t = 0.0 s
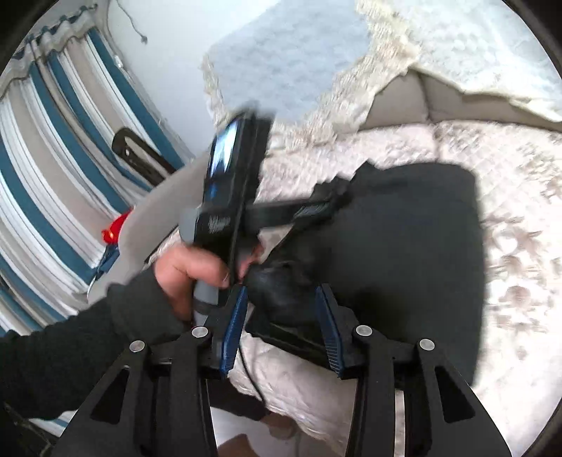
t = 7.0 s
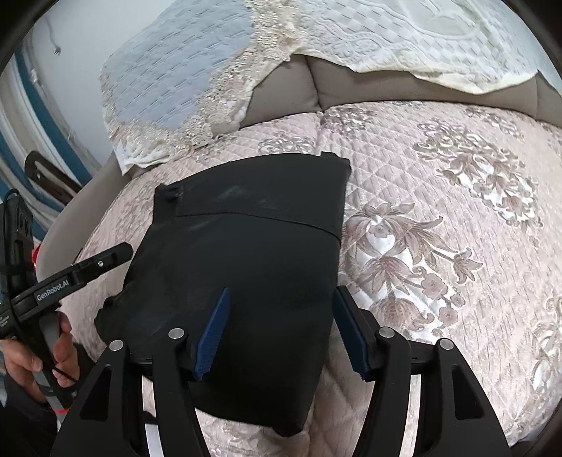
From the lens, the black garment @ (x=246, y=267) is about 15.2cm away.
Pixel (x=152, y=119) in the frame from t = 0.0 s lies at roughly 114.5cm from the camera.
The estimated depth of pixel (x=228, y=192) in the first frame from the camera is 15.7cm.
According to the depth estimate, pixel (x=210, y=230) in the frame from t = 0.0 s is 15.1cm from the camera.
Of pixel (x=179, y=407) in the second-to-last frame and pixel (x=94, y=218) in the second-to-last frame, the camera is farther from pixel (x=94, y=218) in the second-to-last frame.
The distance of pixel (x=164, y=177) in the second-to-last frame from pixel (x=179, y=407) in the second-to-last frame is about 117.7cm.
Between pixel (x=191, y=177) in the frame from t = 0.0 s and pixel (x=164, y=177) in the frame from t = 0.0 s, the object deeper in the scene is pixel (x=164, y=177) in the frame from t = 0.0 s.
